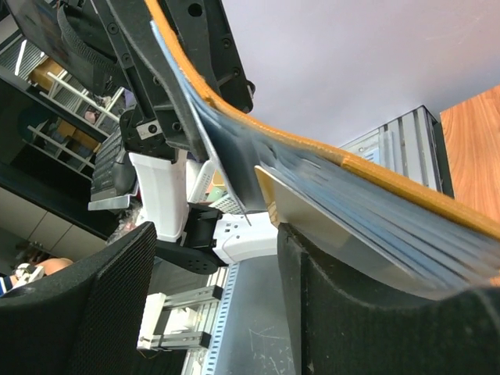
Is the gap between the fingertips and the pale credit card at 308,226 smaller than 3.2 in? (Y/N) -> Y
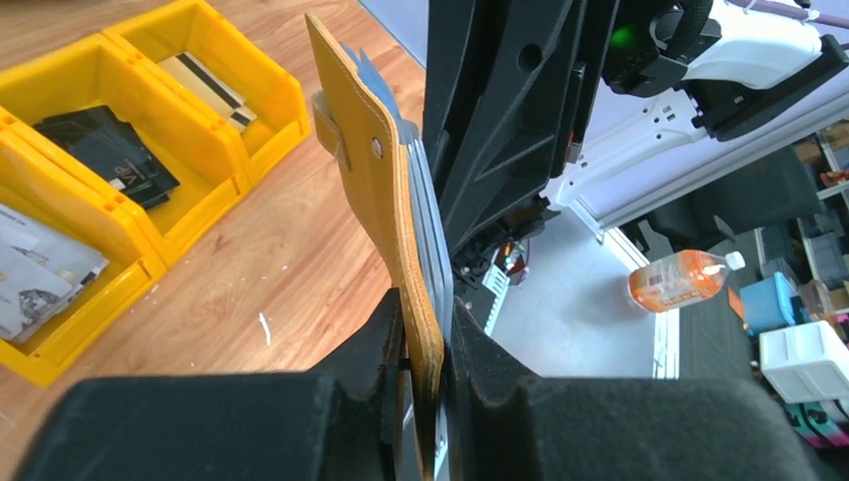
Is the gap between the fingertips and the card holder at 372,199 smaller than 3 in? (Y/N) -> Y
